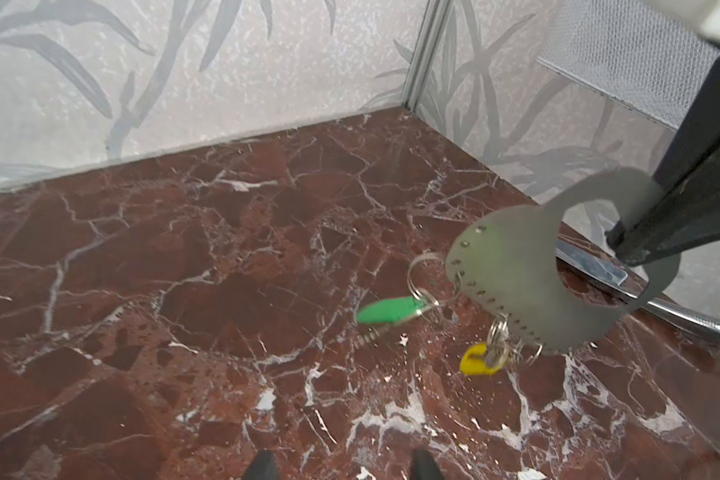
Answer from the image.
Q: After going 20 cm forward, am I still short of the green tag at [386, 308]?
A: yes
Q: How far does the green tag at [386, 308] sit to either side of the jaws? No need to be exact.
A: right by 5 cm
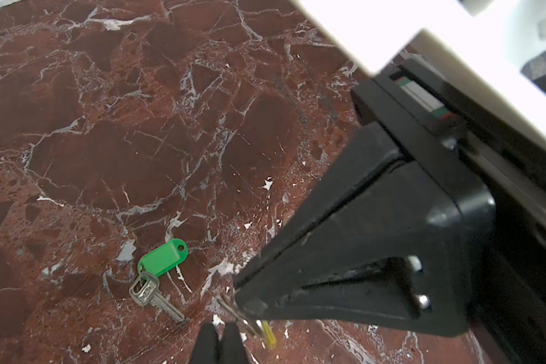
Q: After going 10 cm forward, am I still short of the green-tagged key at [161, 264]?
A: yes
Q: How far does the green-tagged key at [161, 264] sit to either side of the jaws? No need to be exact.
A: left by 5 cm
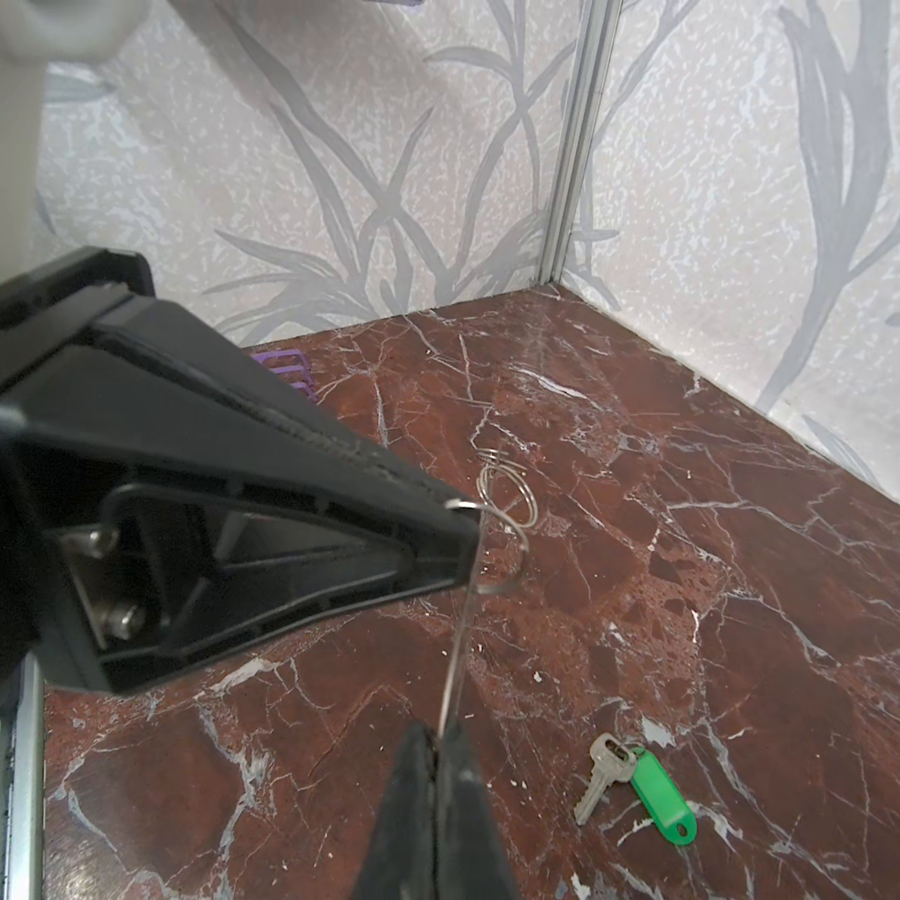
Q: After going 9 cm forward, am I still short of the green-tagged key at [649, 778]?
A: yes
Q: How far does the green-tagged key at [649, 778] sit to either side of the jaws? No need to be exact.
A: right by 13 cm
